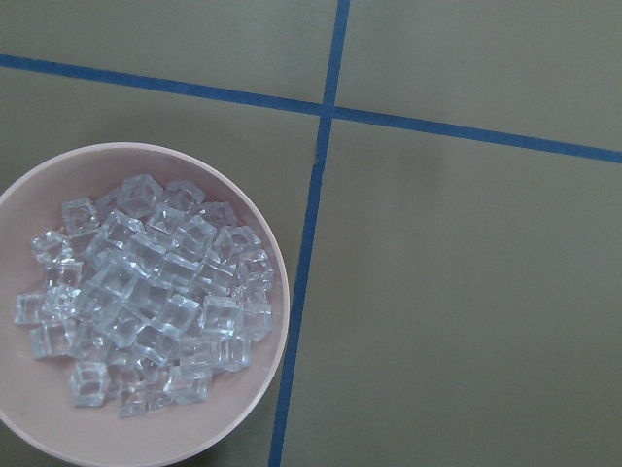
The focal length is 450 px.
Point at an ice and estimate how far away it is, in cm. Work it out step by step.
Location: (89, 379)
Endpoints: (89, 362), (89, 406)
Size in pixels = 406 - 362 = 44 px
Physical size: about 3.0 cm
Depth = focal length * physical size / size in pixels = 450 * 3.0 / 44 = 30.7 cm
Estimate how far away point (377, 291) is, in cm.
37.9
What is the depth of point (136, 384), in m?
0.33
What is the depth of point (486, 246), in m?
0.38
